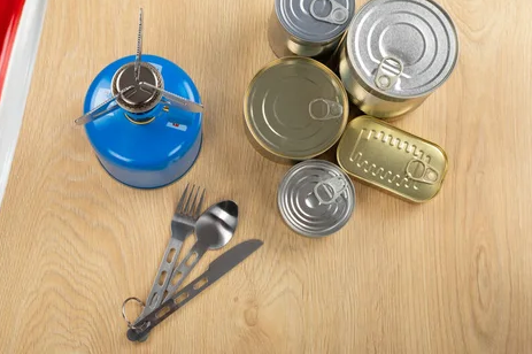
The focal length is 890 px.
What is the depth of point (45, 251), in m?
0.845
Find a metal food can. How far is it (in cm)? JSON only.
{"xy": [396, 53], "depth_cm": 78.8}
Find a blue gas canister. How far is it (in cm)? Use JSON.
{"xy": [144, 118], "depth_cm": 76.8}
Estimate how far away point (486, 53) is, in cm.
87.3
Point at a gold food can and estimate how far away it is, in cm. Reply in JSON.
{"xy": [294, 109], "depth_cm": 81.3}
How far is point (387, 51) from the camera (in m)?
0.789
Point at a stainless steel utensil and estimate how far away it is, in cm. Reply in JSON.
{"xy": [194, 287], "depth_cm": 82.8}
